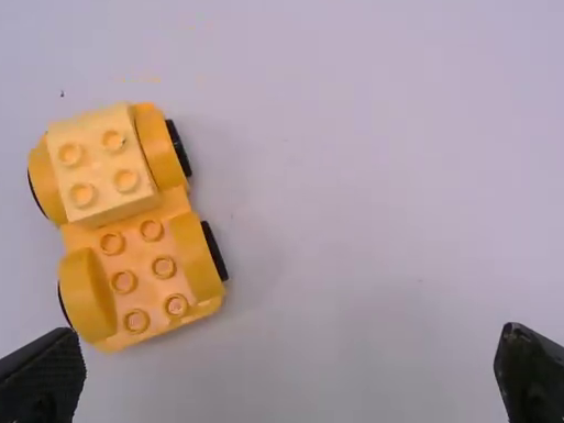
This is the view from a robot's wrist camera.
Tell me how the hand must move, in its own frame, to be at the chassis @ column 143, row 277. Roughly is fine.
left: 6 centimeters; down: 3 centimeters; forward: 7 centimeters
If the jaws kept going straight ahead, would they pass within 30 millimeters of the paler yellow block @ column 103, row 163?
no
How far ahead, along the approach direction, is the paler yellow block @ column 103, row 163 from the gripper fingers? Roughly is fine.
8 centimeters
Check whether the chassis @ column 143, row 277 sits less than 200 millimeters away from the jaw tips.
yes
